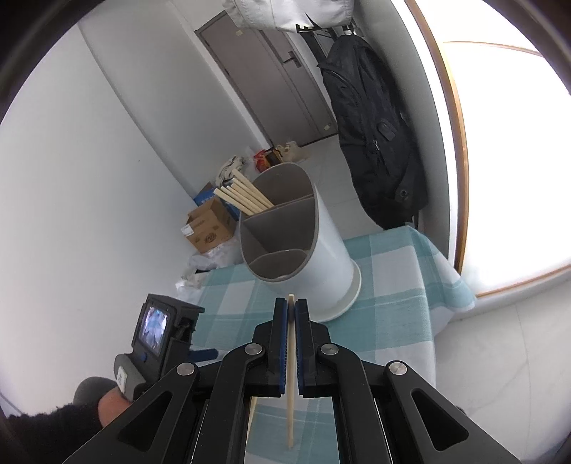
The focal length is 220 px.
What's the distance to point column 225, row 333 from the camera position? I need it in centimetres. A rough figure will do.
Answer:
34 cm
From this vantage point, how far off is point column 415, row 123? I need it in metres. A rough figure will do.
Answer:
0.30 m
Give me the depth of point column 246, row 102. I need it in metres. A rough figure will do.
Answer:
2.08 m
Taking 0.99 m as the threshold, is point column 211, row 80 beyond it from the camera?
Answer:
yes
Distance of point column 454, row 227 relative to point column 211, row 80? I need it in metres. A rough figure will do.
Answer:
2.53 m
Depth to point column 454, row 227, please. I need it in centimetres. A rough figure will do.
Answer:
29 cm
